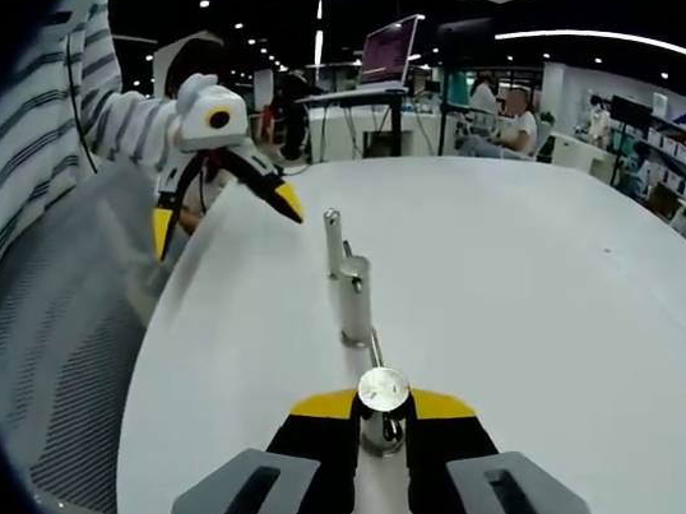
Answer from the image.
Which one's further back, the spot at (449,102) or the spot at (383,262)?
the spot at (449,102)
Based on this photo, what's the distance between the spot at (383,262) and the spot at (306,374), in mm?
approx. 139mm
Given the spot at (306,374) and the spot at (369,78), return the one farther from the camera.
the spot at (369,78)
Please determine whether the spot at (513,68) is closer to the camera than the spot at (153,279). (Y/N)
N
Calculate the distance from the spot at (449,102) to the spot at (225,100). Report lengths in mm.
approx. 1832mm
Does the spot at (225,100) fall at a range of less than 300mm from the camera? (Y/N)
Y
